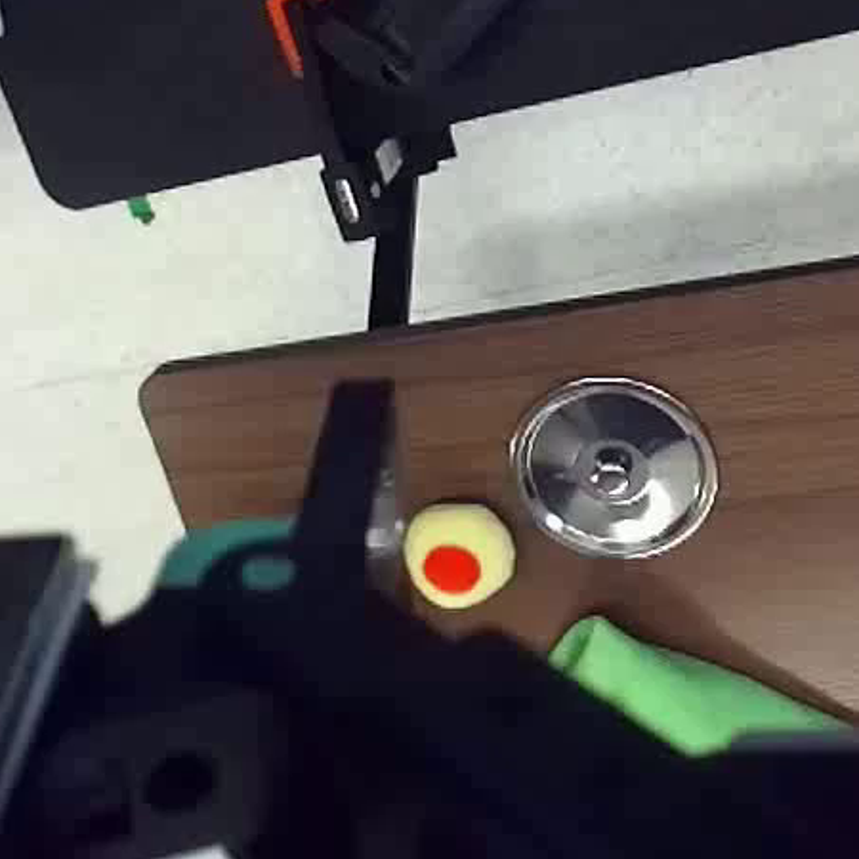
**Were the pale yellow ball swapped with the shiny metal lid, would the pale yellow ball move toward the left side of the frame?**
No

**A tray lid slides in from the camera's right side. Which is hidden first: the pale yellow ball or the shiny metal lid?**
The shiny metal lid

